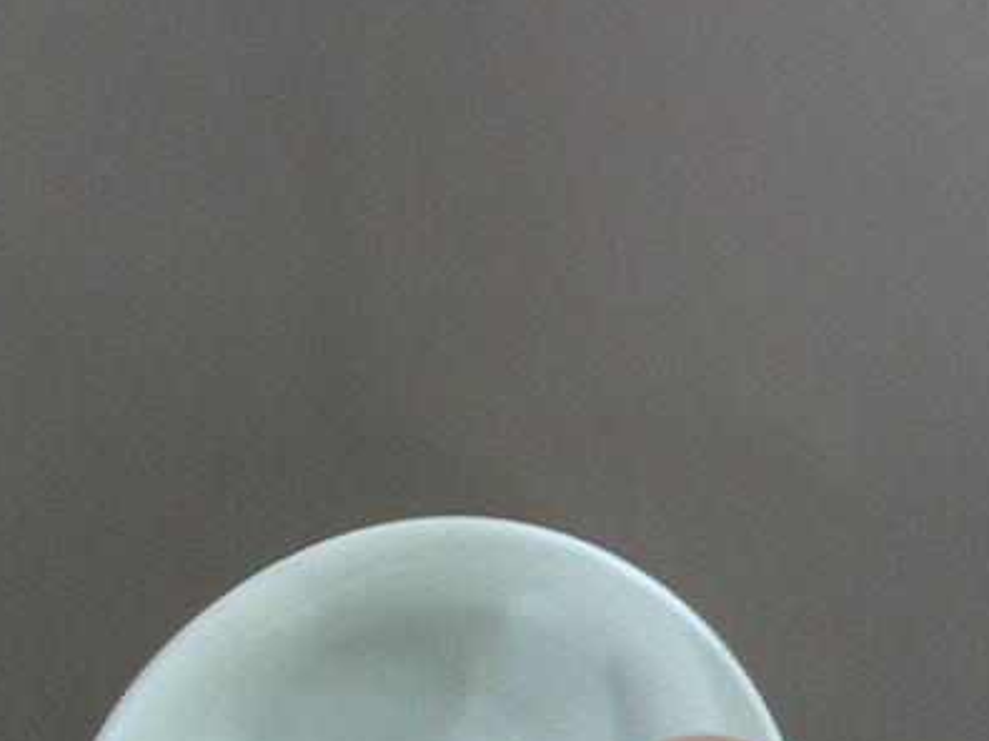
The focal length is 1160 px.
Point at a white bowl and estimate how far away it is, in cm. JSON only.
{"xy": [419, 682], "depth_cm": 22.7}
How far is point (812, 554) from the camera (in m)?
0.244
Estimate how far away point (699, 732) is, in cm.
20.6
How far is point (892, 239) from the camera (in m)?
0.262
